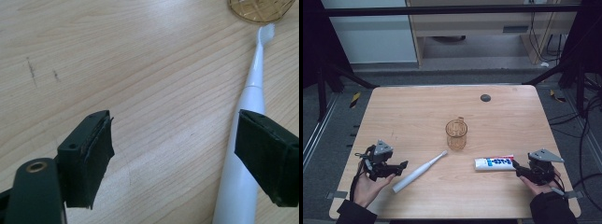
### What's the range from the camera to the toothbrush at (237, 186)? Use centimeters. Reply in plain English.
It's roughly 14.4 centimeters from the lens.

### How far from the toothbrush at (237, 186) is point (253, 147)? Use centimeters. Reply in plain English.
The distance is about 7.2 centimeters.

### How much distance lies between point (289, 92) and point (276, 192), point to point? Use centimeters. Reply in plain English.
Best guess: 15.4 centimeters.

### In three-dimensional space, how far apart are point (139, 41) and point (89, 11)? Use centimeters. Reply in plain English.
About 7.9 centimeters, straight-line.

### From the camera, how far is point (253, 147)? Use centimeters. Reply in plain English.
That's 8.5 centimeters.

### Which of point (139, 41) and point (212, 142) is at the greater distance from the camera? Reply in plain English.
Point (139, 41), it's more distant.

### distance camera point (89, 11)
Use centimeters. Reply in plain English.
It's 24.5 centimeters away.

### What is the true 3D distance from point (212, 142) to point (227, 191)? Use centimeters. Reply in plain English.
~4.1 centimeters

